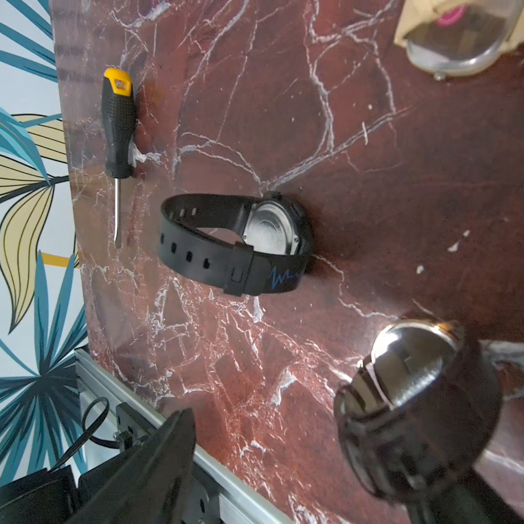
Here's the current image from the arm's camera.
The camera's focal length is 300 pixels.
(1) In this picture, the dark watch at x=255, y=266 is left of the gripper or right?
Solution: Left
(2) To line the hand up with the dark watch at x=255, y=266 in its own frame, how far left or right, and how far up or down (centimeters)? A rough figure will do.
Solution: Left: 2cm and up: 3cm
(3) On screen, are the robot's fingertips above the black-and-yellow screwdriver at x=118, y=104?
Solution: No
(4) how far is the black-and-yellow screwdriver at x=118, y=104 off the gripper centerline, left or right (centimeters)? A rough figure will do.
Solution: Left: 15cm
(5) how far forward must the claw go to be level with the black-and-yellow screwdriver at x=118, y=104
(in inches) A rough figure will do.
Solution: 9in
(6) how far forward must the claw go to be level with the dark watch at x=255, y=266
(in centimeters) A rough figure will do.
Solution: 5cm
